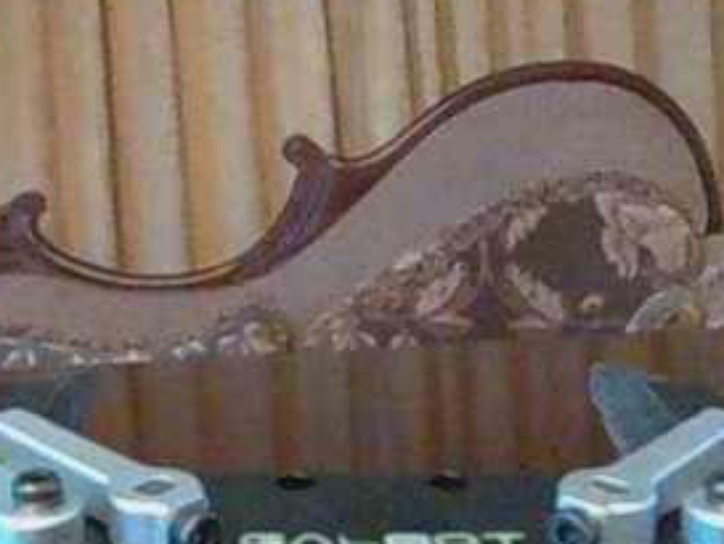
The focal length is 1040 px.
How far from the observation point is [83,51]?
2527 millimetres

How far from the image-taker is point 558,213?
1.813 metres

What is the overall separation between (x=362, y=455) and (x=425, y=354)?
0.219 meters

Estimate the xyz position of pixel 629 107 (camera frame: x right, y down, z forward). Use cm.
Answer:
(52.3, -32.4, 204.4)

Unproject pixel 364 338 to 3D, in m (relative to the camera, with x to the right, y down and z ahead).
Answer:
(0.003, 0.110, 1.811)

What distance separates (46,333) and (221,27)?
983mm

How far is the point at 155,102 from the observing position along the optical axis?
8.385ft

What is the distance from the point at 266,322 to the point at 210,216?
30.26 inches

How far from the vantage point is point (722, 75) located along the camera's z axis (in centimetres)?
260.4

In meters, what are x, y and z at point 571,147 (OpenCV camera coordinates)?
(0.400, -0.241, 2.007)

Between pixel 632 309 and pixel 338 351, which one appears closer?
pixel 338 351

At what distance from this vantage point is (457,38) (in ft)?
8.451

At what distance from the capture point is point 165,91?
2.552m

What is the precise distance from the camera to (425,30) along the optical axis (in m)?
2.553

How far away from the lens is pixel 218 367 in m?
0.871

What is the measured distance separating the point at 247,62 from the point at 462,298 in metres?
1.028

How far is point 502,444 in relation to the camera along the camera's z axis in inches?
26.12

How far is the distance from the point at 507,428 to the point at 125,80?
206.1 centimetres

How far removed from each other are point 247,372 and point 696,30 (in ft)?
6.777
